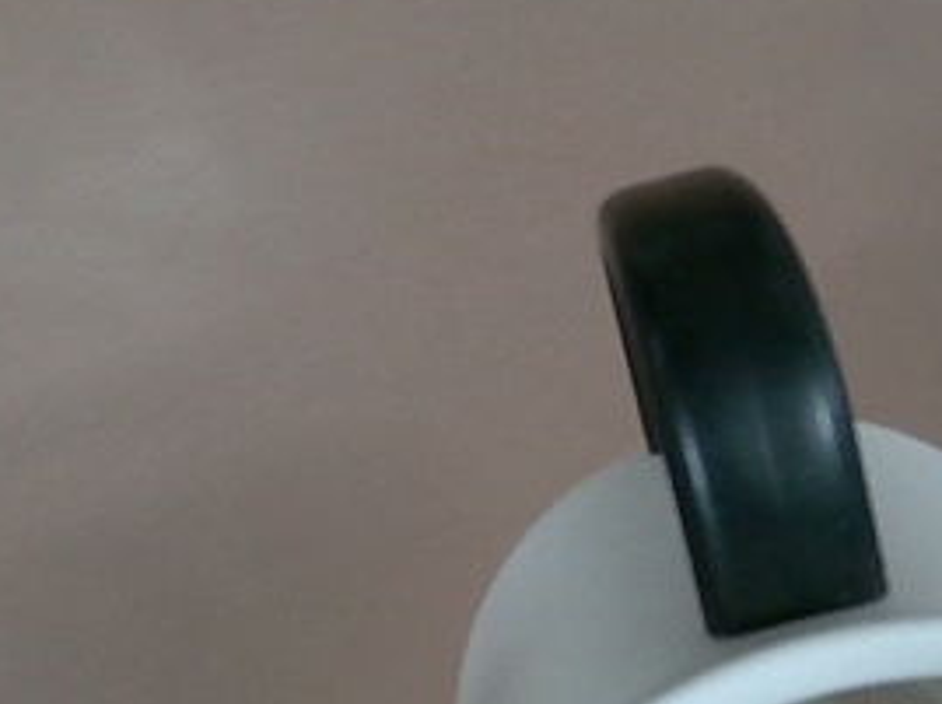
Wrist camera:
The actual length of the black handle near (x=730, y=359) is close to 40 mm.
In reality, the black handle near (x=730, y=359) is 17 mm wide.
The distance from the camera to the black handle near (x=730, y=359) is 111 mm.
